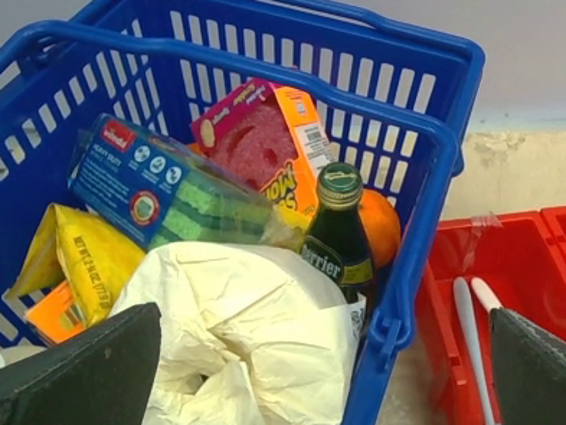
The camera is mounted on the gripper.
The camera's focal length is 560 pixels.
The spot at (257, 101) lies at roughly 442 millimetres from the camera.
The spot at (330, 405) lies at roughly 228 millimetres from the camera.
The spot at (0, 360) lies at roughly 301 millimetres from the camera.
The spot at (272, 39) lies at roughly 453 millimetres from the camera.
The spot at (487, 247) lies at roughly 473 millimetres from the camera.
